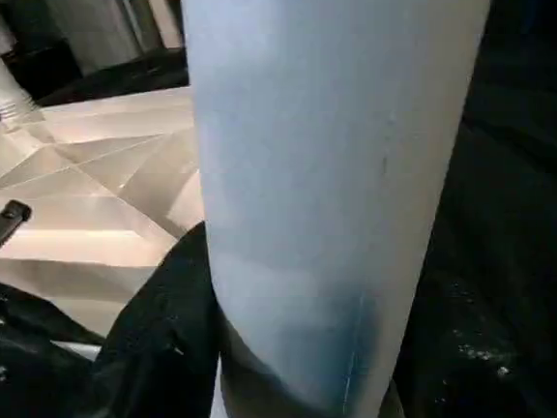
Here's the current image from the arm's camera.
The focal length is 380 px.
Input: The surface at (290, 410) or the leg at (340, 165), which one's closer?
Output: The leg at (340, 165) is closest.
